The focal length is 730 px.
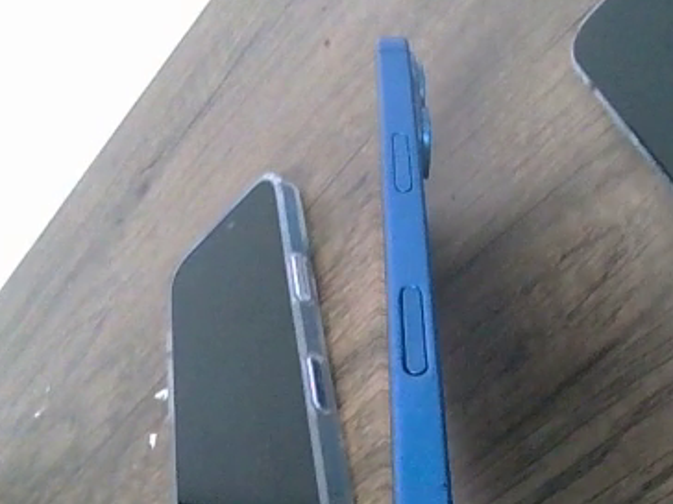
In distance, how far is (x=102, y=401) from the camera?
1.130 ft

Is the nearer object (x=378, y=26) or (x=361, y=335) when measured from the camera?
(x=361, y=335)

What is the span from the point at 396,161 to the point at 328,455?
0.099m

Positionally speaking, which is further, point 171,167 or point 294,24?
point 171,167

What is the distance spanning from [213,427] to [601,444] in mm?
141

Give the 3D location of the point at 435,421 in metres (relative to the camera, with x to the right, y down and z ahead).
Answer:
(0.013, 0.022, 0.092)

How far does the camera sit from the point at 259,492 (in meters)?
0.212

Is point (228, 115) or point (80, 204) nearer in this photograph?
point (228, 115)

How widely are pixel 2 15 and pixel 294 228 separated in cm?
27.0

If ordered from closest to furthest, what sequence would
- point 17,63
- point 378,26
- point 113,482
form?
point 378,26 → point 113,482 → point 17,63

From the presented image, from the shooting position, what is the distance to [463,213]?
207 millimetres

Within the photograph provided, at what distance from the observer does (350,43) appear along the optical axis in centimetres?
29.6

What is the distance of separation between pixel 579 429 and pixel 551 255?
46 mm

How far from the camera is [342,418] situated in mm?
212

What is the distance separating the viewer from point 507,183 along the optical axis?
19.8 cm

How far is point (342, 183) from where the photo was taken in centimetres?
26.1

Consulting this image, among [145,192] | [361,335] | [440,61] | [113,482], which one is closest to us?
[361,335]

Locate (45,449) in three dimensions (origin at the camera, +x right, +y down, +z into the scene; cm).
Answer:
(-14.6, 10.0, 37.6)

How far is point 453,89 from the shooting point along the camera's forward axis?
23.3 cm

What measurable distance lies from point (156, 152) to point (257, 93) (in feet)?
0.313

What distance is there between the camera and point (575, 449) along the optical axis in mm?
149

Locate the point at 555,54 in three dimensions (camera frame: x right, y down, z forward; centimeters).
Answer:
(6.2, -5.5, 20.4)

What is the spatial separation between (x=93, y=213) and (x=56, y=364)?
9.8 centimetres
